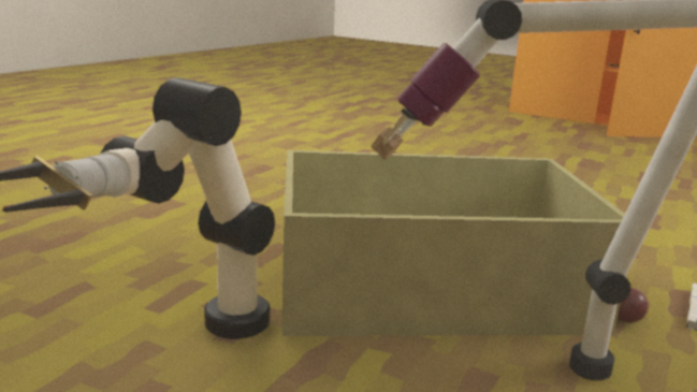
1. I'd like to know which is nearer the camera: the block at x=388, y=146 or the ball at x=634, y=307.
The block
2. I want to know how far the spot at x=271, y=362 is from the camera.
104.2 centimetres
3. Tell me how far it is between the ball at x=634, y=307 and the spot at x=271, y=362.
66.6 centimetres
